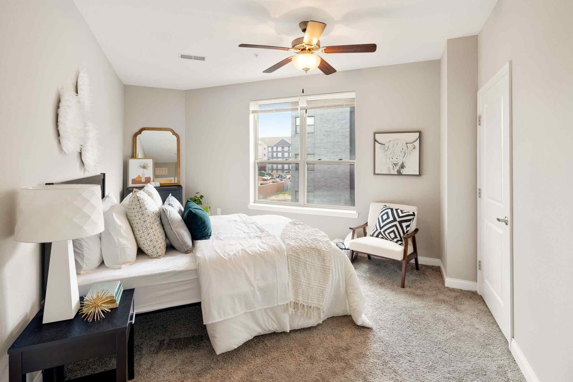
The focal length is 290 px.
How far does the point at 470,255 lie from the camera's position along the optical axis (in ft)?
10.1

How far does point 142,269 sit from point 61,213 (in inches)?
31.8

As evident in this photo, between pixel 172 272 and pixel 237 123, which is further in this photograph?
pixel 237 123

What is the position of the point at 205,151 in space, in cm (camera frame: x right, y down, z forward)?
(-141, -68, 505)

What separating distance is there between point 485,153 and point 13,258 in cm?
360

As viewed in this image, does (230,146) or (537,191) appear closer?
(537,191)

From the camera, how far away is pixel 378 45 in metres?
3.23

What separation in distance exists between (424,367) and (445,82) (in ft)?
9.37

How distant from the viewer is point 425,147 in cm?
378

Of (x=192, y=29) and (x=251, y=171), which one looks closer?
(x=192, y=29)

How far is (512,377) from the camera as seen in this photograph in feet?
5.98

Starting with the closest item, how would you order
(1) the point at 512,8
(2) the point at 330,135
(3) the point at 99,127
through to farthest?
1. (1) the point at 512,8
2. (3) the point at 99,127
3. (2) the point at 330,135

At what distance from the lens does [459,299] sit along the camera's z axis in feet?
9.41

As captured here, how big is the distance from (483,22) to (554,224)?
2.17m

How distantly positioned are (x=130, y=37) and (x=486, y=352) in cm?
421

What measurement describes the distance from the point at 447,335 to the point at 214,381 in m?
1.76

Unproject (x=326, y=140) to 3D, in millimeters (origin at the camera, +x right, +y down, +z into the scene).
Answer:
(618, -768, 4438)

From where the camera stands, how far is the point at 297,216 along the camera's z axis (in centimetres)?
456

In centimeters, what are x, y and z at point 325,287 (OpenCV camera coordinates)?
(32, 78, 232)

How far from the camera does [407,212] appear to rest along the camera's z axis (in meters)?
3.56

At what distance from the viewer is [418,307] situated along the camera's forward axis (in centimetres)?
271

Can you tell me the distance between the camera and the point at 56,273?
4.91ft

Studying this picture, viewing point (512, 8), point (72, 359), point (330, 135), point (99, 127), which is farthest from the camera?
point (330, 135)
